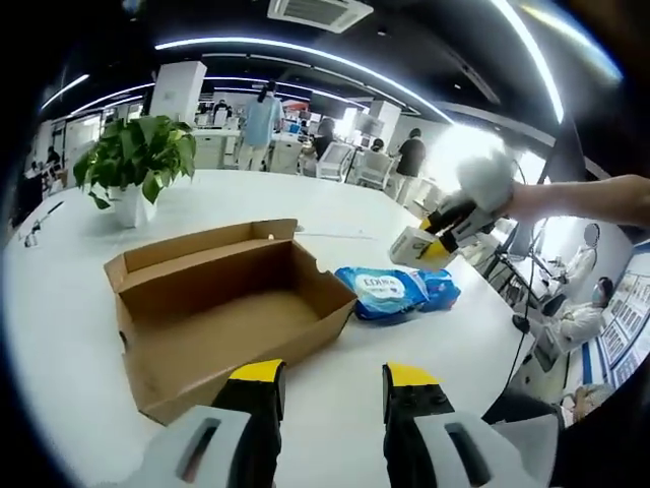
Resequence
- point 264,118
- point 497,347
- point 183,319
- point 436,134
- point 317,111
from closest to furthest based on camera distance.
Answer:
point 183,319 → point 497,347 → point 264,118 → point 317,111 → point 436,134

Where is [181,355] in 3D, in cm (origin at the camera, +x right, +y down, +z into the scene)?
(-20.7, 12.1, 21.6)

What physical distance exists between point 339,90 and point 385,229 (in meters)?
6.12

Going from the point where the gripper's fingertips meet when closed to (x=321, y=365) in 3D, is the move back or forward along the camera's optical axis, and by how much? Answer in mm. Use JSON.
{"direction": "forward", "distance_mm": 159}

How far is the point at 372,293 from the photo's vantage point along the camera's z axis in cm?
38.4

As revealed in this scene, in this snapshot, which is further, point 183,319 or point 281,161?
point 281,161

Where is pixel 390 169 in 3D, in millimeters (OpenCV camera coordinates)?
(897, -1550, 3134)

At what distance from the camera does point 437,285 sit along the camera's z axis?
0.45 metres

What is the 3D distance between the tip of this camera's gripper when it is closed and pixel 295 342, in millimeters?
109

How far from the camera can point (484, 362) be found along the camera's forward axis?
1.166ft

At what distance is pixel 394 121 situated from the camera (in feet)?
15.35

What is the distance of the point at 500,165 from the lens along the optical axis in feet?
0.59

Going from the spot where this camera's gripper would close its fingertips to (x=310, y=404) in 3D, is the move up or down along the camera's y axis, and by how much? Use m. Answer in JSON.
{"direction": "down", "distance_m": 0.126}

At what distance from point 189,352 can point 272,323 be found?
0.451 ft

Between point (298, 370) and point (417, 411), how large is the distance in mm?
240

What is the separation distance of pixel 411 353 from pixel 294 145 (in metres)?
3.00

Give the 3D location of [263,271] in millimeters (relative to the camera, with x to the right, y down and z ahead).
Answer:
(-120, 11, 347)

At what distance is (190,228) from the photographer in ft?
1.45

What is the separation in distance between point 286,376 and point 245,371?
19.6 centimetres

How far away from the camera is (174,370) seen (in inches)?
7.65

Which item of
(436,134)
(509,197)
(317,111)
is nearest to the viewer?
(509,197)

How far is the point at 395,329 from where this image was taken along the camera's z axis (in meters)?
0.38

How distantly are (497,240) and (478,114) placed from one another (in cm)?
322.3

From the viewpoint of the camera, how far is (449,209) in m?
0.29

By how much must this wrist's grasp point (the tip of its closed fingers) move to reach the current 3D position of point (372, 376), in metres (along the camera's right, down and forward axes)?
(0.058, 0.116, 0.164)

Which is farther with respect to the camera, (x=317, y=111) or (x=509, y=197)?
(x=317, y=111)

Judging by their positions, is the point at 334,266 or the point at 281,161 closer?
the point at 334,266
